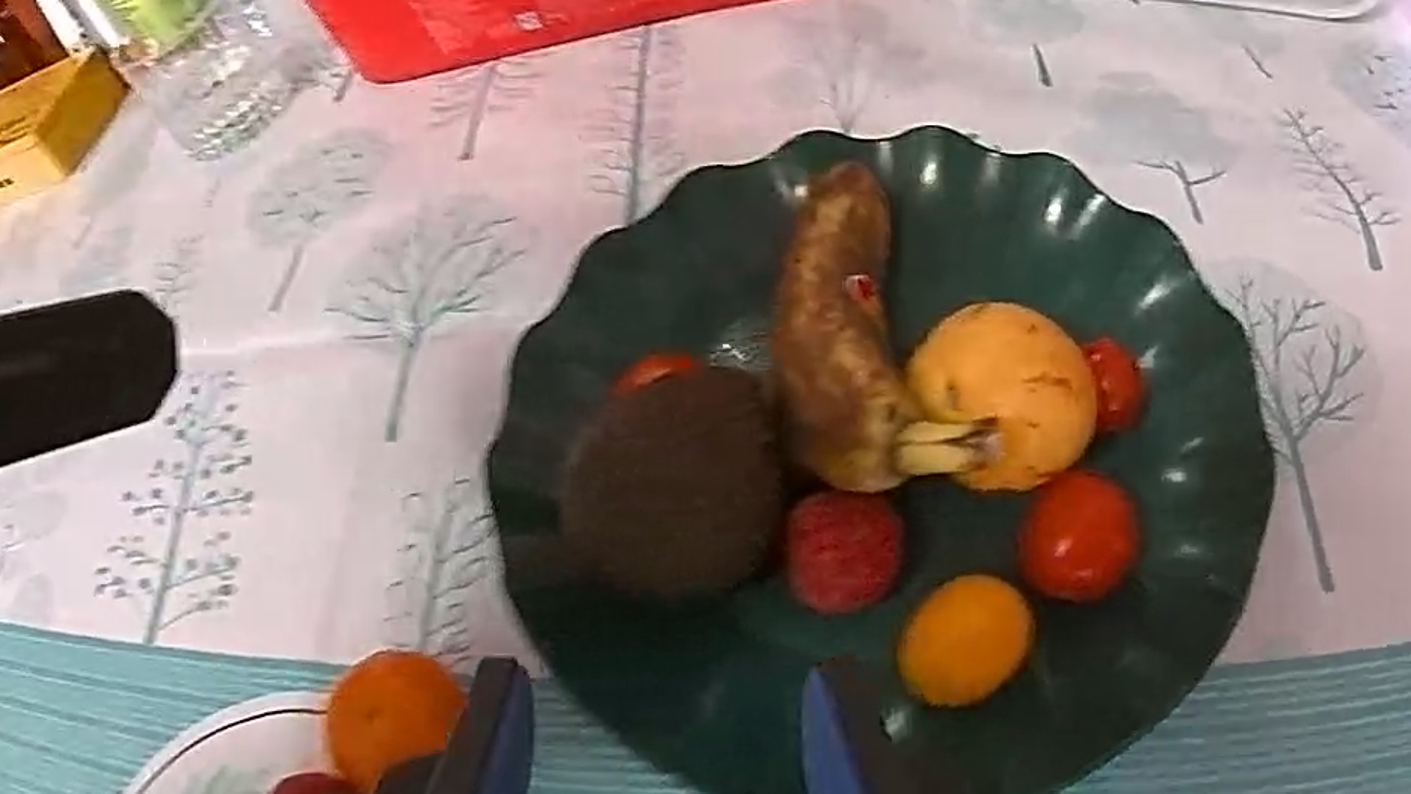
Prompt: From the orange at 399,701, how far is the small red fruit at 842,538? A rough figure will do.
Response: around 13 centimetres

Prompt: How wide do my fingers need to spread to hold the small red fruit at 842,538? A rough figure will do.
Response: around 3 centimetres

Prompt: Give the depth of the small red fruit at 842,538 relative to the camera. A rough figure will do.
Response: around 24 centimetres

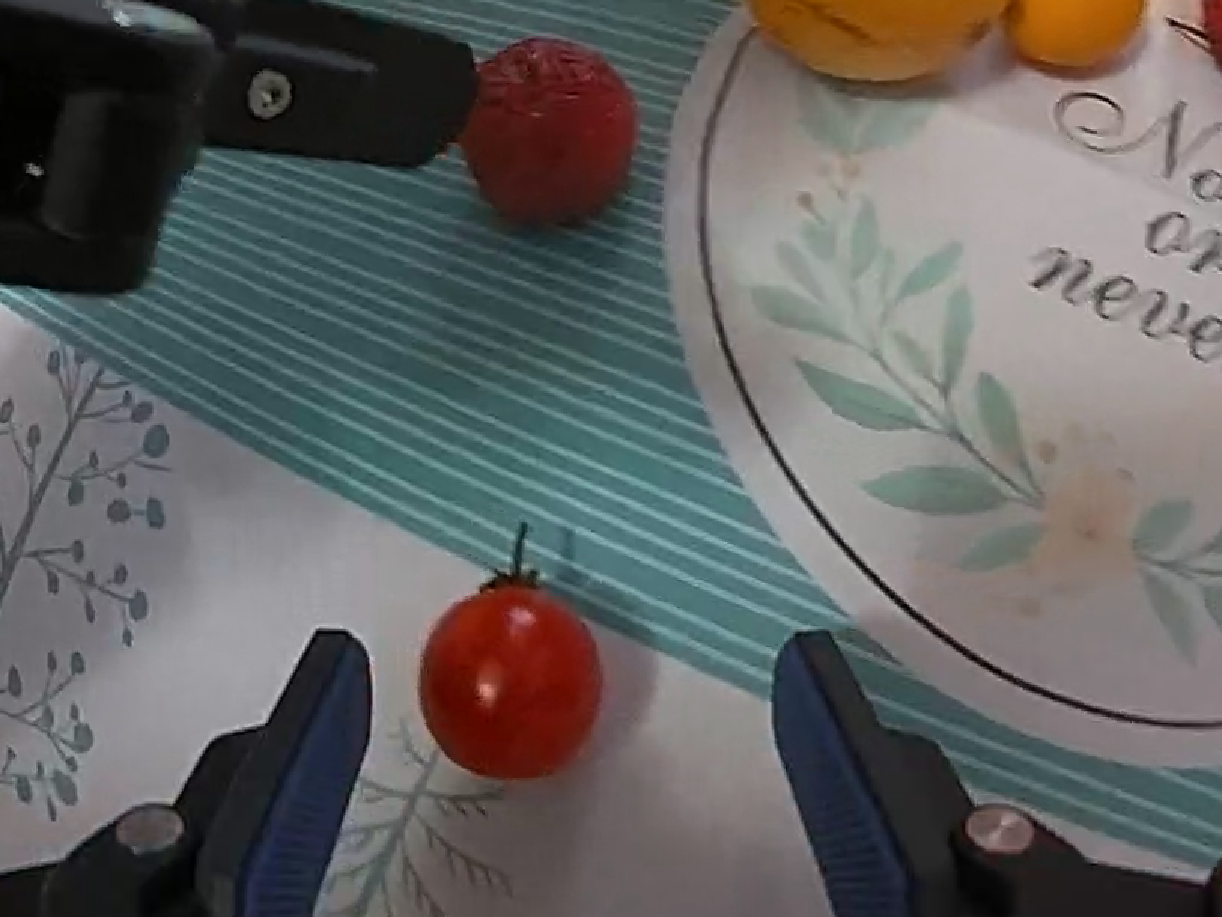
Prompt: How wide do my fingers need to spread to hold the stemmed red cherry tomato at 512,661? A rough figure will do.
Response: around 3 centimetres

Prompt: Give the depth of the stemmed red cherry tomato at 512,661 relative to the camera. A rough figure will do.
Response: around 12 centimetres

